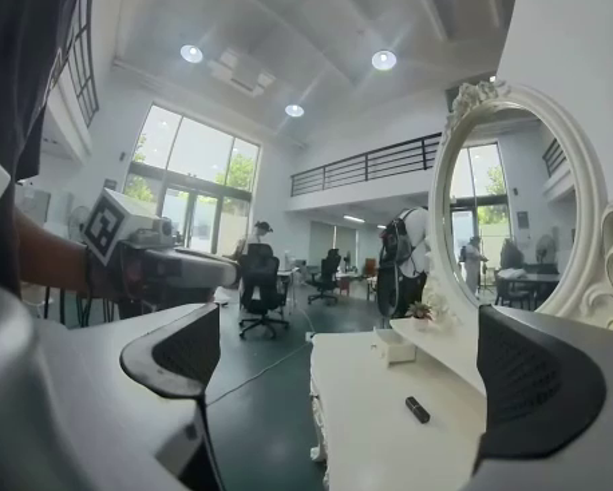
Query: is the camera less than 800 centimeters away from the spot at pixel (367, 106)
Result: yes
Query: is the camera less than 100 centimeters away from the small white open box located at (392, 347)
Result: yes
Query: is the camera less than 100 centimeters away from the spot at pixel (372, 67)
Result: no
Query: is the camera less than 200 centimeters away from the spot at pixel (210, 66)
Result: no
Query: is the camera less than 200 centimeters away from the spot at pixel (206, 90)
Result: no
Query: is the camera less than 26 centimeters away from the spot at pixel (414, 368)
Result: no
